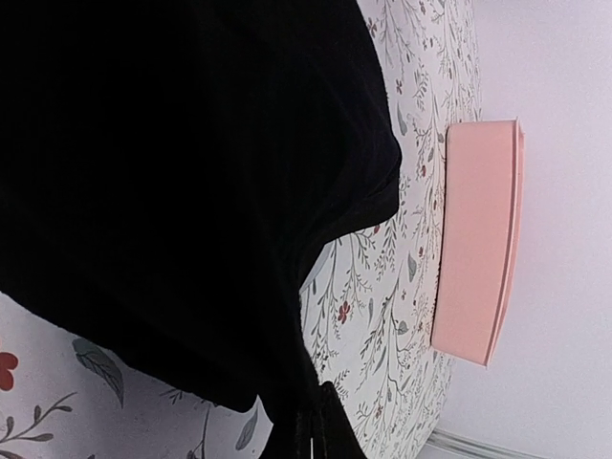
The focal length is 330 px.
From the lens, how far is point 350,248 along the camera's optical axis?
0.650 feet

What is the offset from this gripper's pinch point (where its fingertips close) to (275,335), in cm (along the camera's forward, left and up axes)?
(0.2, 1.1, 1.9)

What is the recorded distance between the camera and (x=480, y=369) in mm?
565

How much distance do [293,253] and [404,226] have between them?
6.50 inches

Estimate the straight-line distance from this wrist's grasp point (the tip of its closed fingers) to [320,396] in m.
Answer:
0.014

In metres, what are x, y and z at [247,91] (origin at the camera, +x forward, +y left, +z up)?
(0.101, 0.020, 0.045)

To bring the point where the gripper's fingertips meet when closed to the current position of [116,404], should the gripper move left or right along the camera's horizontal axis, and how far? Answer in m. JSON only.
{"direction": "left", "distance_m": 0.070}

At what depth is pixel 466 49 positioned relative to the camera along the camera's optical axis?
0.418 meters

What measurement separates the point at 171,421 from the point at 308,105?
0.138 metres

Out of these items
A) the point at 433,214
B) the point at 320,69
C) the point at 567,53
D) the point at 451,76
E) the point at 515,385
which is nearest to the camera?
the point at 320,69

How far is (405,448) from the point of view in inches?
16.58

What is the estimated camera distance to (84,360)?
0.082m

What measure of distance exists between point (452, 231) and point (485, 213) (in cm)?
4.4

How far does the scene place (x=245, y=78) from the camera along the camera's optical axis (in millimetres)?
100

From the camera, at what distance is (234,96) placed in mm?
98

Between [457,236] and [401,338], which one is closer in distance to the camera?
[401,338]

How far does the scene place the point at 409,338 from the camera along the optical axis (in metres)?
0.316

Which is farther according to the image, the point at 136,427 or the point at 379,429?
the point at 379,429

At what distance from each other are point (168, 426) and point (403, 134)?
243 millimetres

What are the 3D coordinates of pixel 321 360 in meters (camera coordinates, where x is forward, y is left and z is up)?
(0.189, -0.009, -0.082)

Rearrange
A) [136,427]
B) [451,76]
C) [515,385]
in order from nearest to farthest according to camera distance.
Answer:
[136,427], [451,76], [515,385]

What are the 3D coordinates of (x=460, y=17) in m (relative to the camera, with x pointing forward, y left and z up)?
(0.395, -0.237, 0.325)

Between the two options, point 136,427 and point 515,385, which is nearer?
point 136,427

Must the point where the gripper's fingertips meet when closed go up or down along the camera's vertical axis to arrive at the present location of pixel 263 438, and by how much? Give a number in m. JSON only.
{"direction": "down", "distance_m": 0.065}

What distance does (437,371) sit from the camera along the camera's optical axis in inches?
18.42

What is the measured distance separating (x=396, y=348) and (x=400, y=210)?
13.4 centimetres

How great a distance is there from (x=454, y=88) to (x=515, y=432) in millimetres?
692
